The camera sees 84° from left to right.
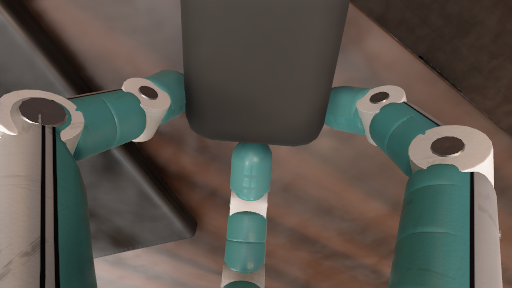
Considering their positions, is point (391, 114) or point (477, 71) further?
point (477, 71)

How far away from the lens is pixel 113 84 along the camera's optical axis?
0.588ft

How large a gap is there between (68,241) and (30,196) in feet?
0.037

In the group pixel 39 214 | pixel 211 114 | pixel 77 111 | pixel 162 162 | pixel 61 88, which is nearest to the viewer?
pixel 39 214

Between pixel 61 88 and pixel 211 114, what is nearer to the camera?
pixel 211 114

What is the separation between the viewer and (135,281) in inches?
13.04

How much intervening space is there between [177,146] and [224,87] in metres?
0.115

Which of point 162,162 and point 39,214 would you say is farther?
point 162,162

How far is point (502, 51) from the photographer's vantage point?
898 millimetres

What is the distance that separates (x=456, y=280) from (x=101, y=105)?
0.298 feet

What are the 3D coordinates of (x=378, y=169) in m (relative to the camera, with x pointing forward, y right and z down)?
(0.215, 0.092, 0.019)

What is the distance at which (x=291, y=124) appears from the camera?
0.111 meters

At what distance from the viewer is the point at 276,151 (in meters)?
0.208

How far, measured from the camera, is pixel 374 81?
0.566 feet

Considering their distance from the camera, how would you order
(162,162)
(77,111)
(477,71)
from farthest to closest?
(477,71) → (162,162) → (77,111)

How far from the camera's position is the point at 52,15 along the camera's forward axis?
0.155 m

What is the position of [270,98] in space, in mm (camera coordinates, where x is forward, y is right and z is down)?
(106, 5, -17)

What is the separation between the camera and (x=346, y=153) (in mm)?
207

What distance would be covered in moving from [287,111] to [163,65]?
9.7cm

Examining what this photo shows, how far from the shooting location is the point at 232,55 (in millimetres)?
99

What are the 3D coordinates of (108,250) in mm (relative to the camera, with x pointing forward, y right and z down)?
(261, -134, 97)

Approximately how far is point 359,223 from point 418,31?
841mm

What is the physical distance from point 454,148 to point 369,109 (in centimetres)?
3.3
